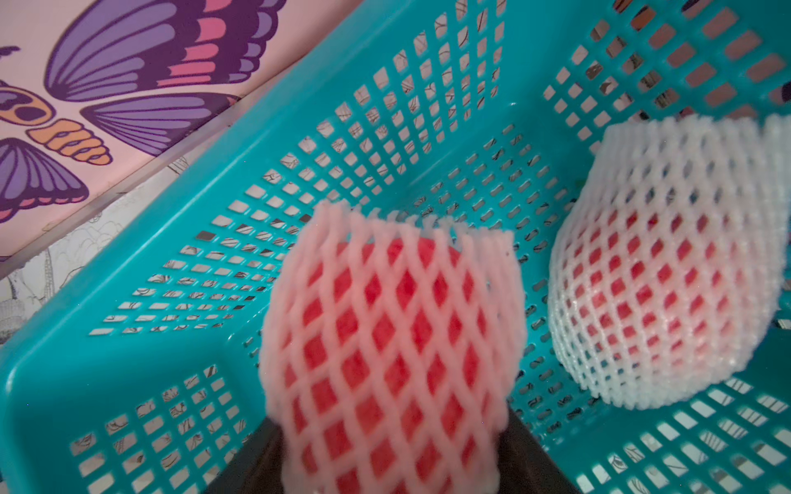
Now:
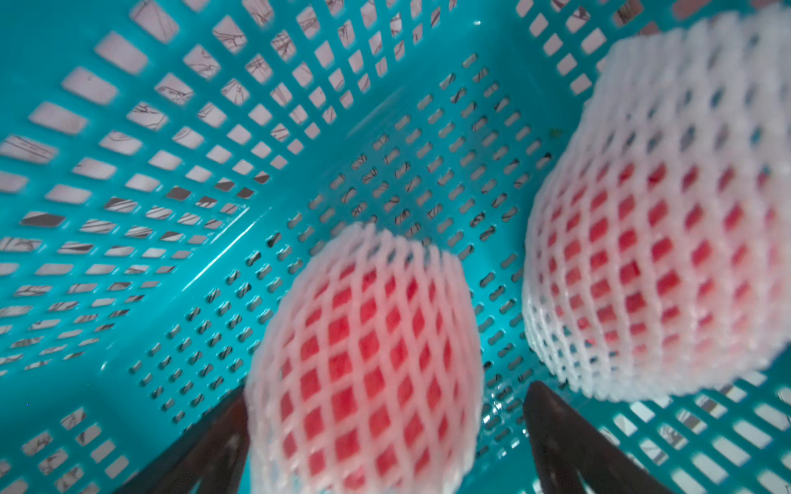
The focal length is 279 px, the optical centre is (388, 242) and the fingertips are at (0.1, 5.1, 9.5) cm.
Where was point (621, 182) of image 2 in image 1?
[629, 225]
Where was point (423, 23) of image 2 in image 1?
[471, 107]
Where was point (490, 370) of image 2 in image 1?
[522, 379]
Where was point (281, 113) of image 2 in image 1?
[349, 170]
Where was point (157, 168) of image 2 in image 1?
[269, 206]
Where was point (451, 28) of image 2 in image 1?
[492, 108]
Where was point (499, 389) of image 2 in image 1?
[531, 397]
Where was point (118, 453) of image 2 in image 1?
[233, 403]
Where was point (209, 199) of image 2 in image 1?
[294, 228]
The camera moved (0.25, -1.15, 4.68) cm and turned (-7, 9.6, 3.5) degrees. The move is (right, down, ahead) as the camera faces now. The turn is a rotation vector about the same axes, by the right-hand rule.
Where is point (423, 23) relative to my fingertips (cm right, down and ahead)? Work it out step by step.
Match in image 1: (471, 107)
Lens distortion: small
Without the rotation = (471, 107) rotated by (7, -9.6, -3.5) degrees = (416, 64)
Shift in y = 64 - 23 = 41 px
Pixels from centre = 64 - 242 = -178 px
Depth = (focal length × move down - pixels from centre × move ahead) / shift = (279 × (-1.15) - (-178) × 4.68) / 41 = (-320.85 - (-833.04)) / 41 = 512.19 / 41 = 12.5 cm
Right of the camera ≈ 1.6 cm
Down from the camera ≈ -9.2 cm
From the fingertips = (right, down, depth) - fingertips = (1.6, -9.2, 12.5) - (0.1, 5.1, 9.5) = (1.5, -14.3, 3.0) cm
Between the fingers? no
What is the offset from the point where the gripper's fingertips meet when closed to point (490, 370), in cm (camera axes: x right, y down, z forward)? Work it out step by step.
Match in image 1: (522, 379)
Lens distortion: small
Without the rotation = (522, 379) rotated by (7, -9.6, -3.5) degrees = (470, 326)
Shift in y = 326 - 370 = -44 px
Pixels from centre = 326 - 242 = 84 px
Depth = (focal length × move down - pixels from centre × move ahead) / shift = (279 × (-1.15) - 84 × 4.68) / (-44) = (-320.85 - 393.12) / (-44) = -713.97 / (-44) = 16.2 cm
Right of the camera ≈ 5.9 cm
Down from the camera ≈ 7.0 cm
From the fingertips = (right, down, depth) - fingertips = (5.9, 7.0, 16.2) - (0.1, 5.1, 9.5) = (5.8, 1.9, 6.7) cm
Between the fingers? no
